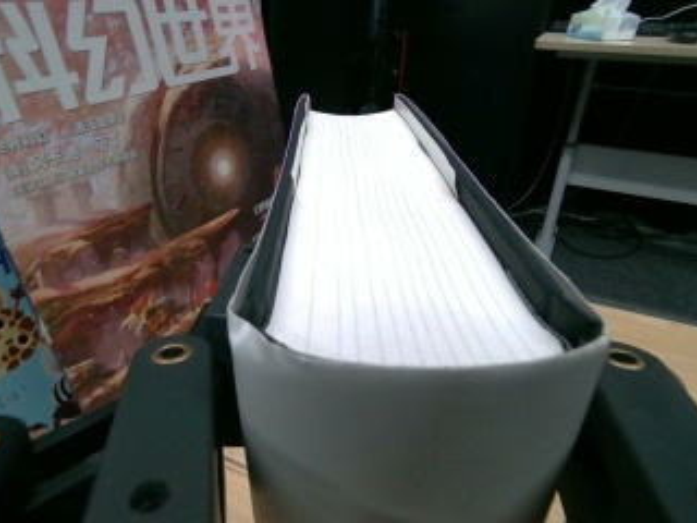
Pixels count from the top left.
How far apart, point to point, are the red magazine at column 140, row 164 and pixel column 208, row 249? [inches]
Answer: 2.5 in or so.
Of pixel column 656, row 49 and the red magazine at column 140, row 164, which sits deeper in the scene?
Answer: The more distant is pixel column 656, row 49.
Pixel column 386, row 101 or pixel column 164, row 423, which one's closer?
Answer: Pixel column 164, row 423 is nearer.
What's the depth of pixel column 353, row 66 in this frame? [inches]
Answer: I'd say 70.0 in.
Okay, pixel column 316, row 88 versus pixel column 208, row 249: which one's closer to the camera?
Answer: Pixel column 208, row 249 sits closer.
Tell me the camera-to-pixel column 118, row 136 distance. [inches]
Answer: About 8.5 in.
